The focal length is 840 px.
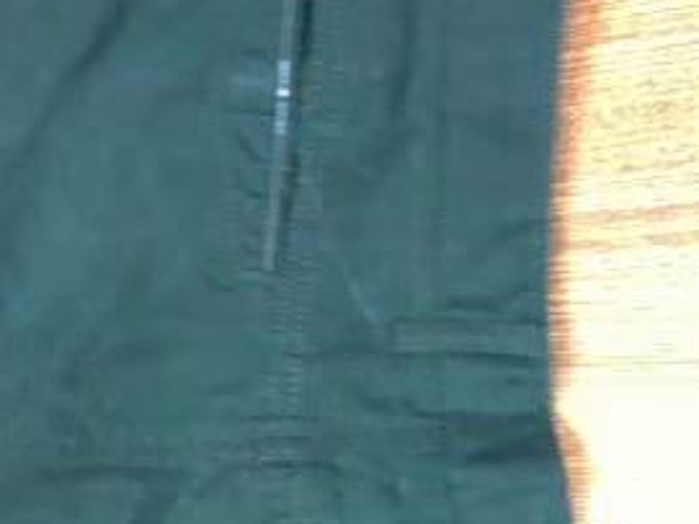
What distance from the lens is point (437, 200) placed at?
301mm

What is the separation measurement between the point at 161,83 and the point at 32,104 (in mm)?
58

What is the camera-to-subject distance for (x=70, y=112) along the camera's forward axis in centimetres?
32.7

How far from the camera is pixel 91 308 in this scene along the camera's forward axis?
0.322m

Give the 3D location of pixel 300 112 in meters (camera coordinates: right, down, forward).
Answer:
(-0.019, -0.055, 0.309)

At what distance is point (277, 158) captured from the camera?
0.308m

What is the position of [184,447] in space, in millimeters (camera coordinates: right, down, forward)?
(-63, 70, 312)

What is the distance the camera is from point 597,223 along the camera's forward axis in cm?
29.0

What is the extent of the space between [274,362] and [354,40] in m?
0.122

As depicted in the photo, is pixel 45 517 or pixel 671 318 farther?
pixel 45 517

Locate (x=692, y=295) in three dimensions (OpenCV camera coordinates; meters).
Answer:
(0.111, 0.011, 0.283)

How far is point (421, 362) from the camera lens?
30.0 cm

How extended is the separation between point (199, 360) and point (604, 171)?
15.9 centimetres

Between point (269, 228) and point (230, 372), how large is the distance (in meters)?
0.056

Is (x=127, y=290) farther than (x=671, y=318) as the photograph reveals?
Yes

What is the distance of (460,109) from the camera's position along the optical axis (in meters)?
0.300

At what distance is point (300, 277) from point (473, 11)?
0.112 m

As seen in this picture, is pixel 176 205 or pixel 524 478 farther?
pixel 176 205

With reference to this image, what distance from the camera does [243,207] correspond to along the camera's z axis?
311 mm

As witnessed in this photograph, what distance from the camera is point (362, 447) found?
0.301 m

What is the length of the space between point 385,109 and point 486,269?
2.66 inches
